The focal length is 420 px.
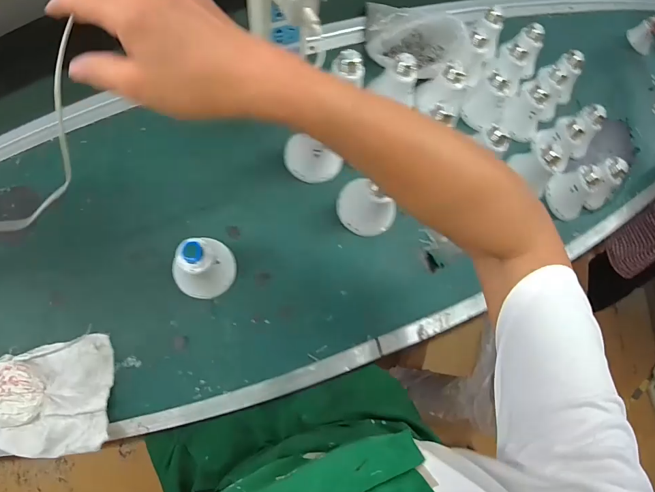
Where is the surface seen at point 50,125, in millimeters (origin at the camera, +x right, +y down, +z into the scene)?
(-359, -164, 449)

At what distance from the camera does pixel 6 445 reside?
0.330 metres

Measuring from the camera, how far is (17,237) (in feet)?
1.345

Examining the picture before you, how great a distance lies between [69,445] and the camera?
349 millimetres

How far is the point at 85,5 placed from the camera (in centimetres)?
16.6

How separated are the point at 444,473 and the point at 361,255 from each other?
0.277 m

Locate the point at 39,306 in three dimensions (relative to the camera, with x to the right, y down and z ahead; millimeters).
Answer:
(-329, 76, 399)

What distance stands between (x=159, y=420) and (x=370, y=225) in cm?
30.9

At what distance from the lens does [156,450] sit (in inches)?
20.29

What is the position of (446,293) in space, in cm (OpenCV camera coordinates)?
(14.3, 5.5, 48.0)

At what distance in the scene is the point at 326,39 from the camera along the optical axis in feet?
1.749

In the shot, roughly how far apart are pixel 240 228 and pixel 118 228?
0.469 ft

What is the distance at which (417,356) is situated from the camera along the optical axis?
1007 mm

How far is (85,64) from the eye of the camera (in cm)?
18.6

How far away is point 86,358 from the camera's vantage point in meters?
0.378
